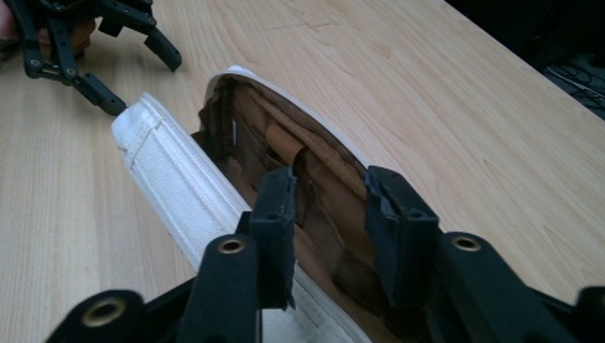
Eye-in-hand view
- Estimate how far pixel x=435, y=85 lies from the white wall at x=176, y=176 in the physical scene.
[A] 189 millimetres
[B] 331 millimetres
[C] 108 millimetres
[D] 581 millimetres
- B
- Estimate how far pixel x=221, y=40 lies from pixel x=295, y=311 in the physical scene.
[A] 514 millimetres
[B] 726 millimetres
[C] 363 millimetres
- C
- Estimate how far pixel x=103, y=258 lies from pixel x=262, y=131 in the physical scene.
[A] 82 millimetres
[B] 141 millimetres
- B
